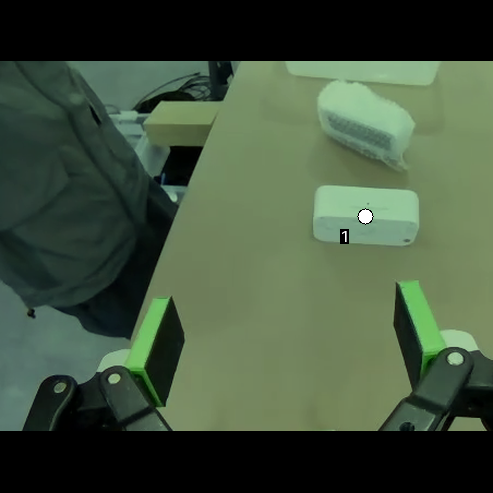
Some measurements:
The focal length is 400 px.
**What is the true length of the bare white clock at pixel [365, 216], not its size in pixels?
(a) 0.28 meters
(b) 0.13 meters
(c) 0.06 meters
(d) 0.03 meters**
b

